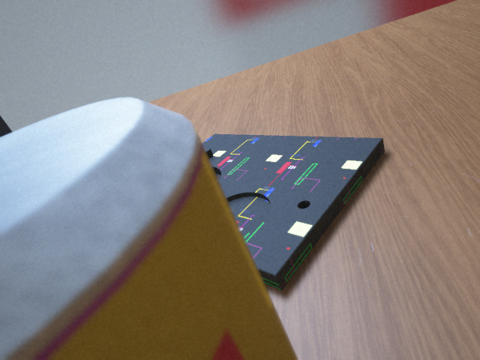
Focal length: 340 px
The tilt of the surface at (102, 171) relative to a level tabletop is 45°.
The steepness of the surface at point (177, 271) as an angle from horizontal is 90°.
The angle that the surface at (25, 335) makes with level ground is 46°.
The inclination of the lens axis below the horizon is 28°.
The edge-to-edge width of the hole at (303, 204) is 0.8 cm.
